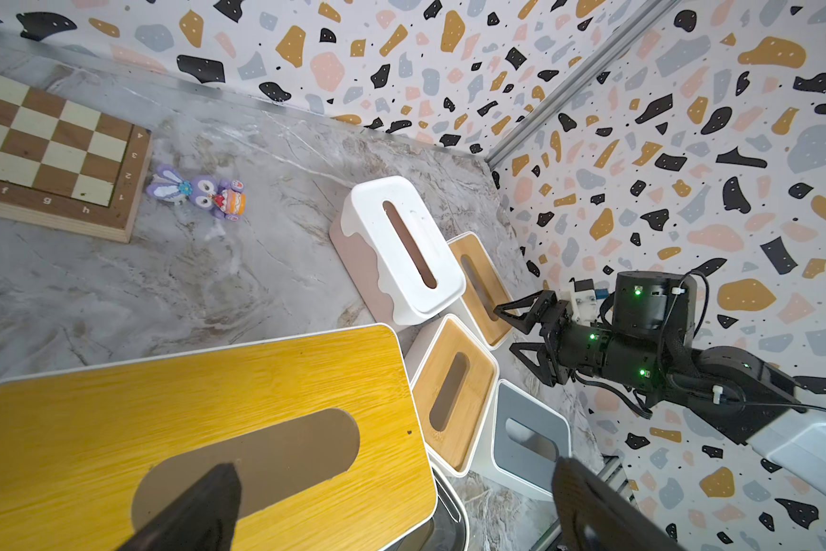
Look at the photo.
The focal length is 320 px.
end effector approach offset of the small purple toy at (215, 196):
31.2cm
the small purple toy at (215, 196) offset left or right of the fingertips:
left by 20.9cm
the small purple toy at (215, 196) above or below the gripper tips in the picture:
above
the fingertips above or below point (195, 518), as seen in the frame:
above
